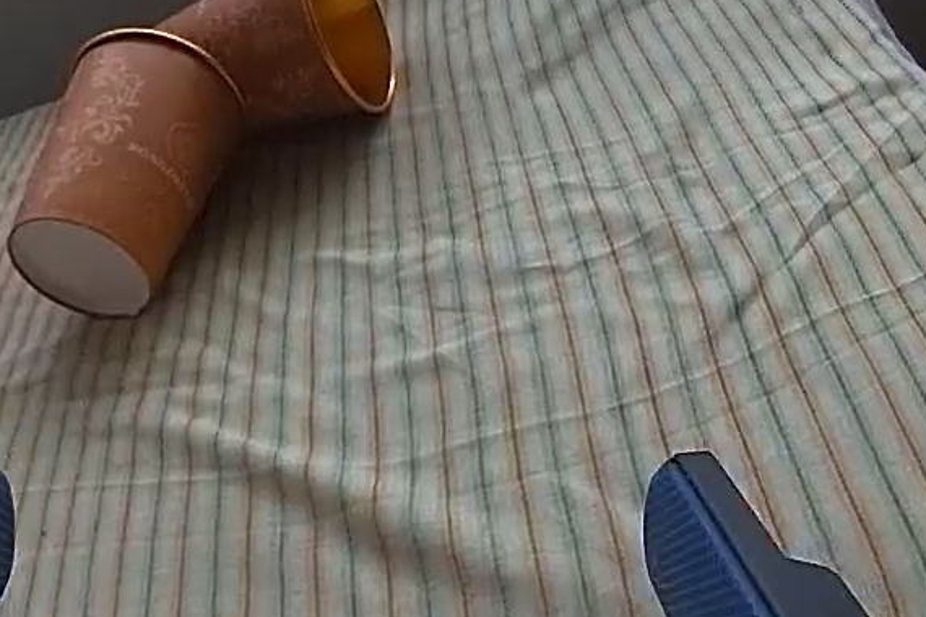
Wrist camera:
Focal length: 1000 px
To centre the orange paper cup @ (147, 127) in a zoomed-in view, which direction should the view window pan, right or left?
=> left
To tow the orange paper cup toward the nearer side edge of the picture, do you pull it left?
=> yes
